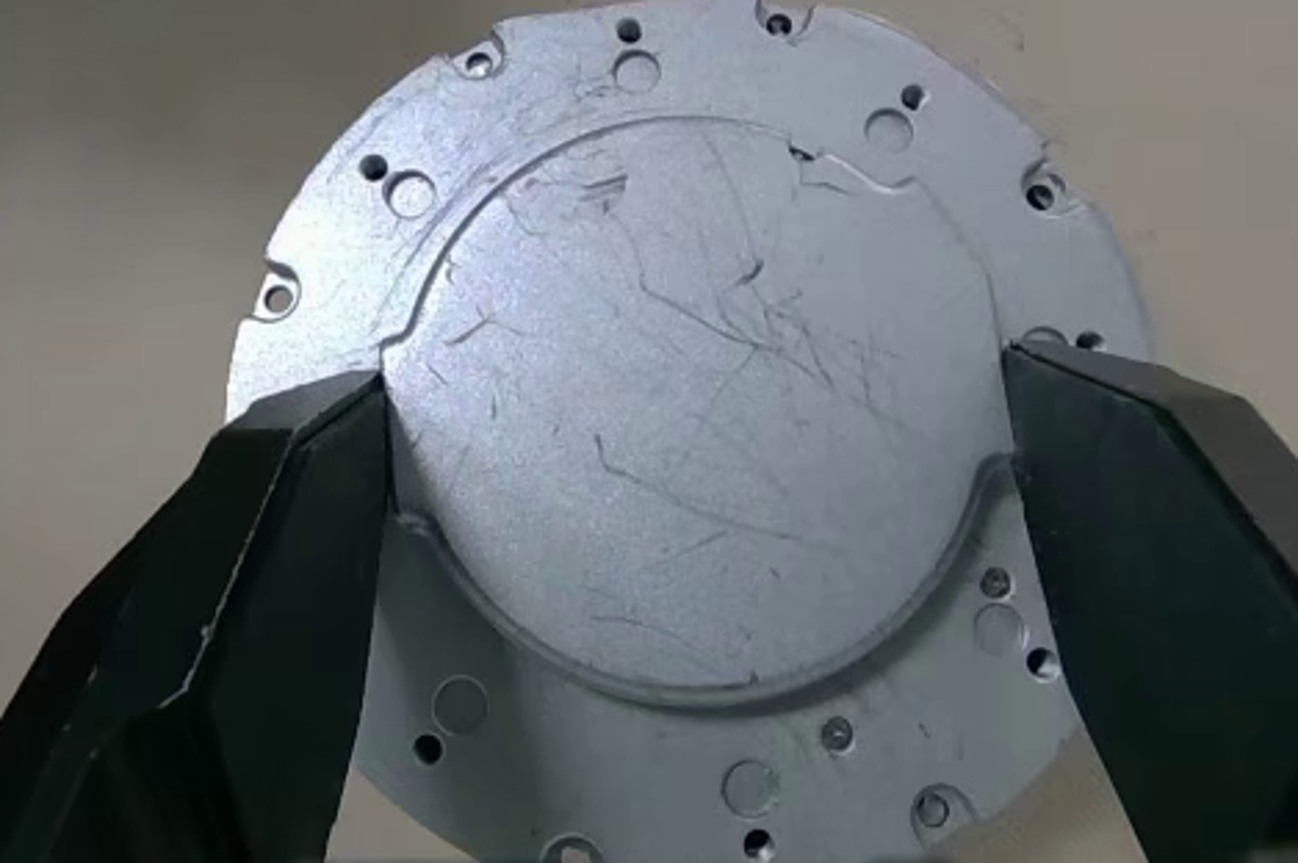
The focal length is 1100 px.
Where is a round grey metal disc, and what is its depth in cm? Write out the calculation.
Pixel: (682, 266)
Edges: (237, 354), (1016, 510)
Span in pixels = √((1016 - 237)² + (510 - 354)²) = 794 px
Physical span ≈ 7.2 cm
Distance = focal length · physical span / span in pixels = 1100 · 7.2 / 794 = 10.0 cm
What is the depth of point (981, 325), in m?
0.098
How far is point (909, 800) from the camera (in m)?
0.092
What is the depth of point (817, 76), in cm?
10.4
